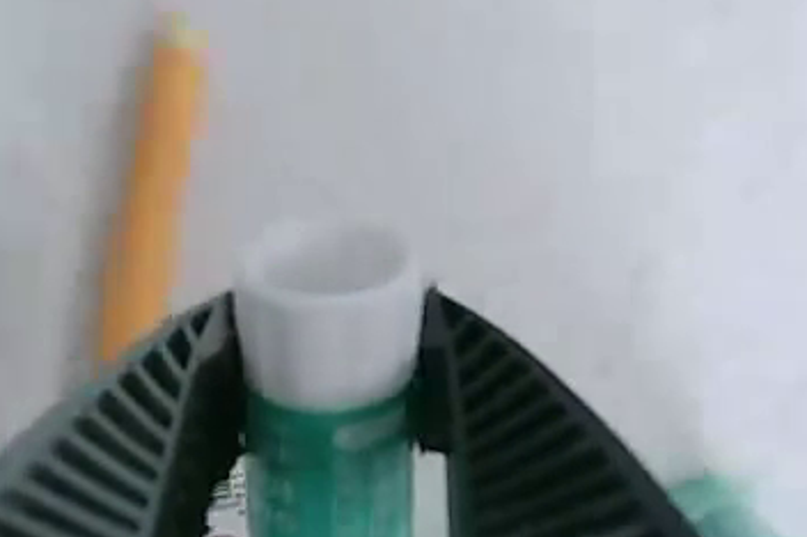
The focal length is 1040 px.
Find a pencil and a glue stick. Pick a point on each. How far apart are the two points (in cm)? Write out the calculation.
Pencil: at (150, 189), depth ≈ 18.9 cm
Glue stick: at (328, 473), depth ≈ 11.9 cm
Offset across the image ≈ 4.3 cm
Depth offset = 18.9 - 11.9 = 7.0 cm
Distance = √(offset across the image² + depth offset²) = √(4.3² + 7.0²) = 8.2 cm
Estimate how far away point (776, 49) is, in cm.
19.8
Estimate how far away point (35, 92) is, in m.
0.184
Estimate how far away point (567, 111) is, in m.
0.197
